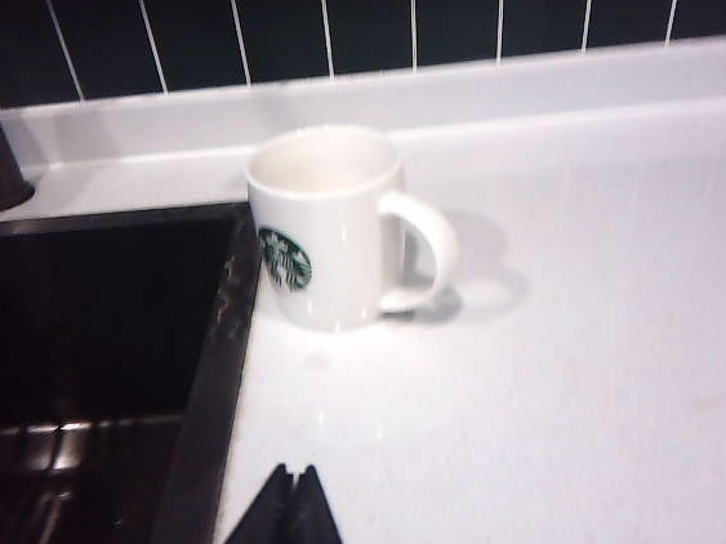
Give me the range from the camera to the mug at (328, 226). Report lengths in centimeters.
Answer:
28.9 centimeters
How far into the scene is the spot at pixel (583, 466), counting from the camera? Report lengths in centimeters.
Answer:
25.4 centimeters
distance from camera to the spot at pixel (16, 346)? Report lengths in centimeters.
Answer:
49.8 centimeters
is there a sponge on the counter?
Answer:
no, there isn't one
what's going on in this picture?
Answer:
a white mug with a round green logo sits on a white countertop beside a black sink, with dark tiles behind and the tips of a black gripper at the bottom.
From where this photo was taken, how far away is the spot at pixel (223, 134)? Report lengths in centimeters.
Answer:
55.1 centimeters
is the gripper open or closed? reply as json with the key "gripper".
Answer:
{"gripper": "closed"}
